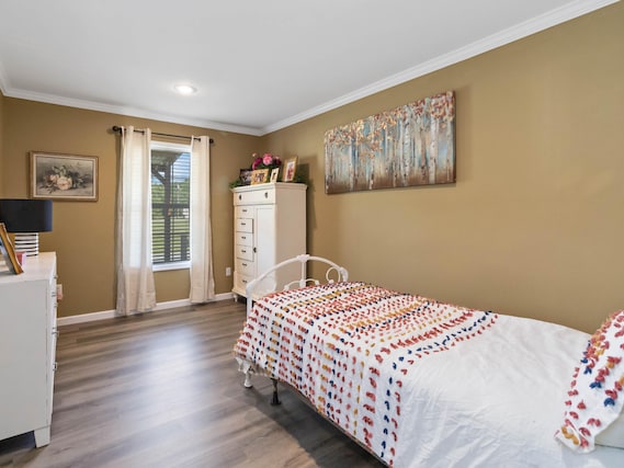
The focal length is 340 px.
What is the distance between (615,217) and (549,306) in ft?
2.13

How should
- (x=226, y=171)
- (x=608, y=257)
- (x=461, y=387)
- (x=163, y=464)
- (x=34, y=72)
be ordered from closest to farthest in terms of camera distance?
(x=461, y=387) < (x=163, y=464) < (x=608, y=257) < (x=34, y=72) < (x=226, y=171)

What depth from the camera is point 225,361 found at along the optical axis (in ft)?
9.35

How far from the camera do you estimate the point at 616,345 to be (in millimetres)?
1034

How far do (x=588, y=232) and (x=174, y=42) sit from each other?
303cm

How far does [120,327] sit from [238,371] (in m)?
1.80

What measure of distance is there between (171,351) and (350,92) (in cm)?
307

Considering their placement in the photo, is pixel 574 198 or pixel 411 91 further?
pixel 411 91

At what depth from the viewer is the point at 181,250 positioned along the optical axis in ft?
14.9

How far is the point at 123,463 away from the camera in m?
1.66

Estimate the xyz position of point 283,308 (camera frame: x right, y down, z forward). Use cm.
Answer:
(-18, 47, 212)

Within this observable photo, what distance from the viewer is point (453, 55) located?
268 cm

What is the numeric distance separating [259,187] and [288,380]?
2.67 m

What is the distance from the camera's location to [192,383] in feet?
8.12

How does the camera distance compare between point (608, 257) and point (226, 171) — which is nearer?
point (608, 257)

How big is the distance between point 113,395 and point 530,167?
10.7 ft

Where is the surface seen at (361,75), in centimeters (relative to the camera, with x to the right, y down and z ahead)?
(44, -145, 309)

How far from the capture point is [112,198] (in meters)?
3.89

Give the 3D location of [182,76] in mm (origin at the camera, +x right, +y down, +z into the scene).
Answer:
(-1178, -1434, 3007)

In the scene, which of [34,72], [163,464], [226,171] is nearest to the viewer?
[163,464]

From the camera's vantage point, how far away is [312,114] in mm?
4073

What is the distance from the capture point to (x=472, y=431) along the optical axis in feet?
3.71

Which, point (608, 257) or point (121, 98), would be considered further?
point (121, 98)
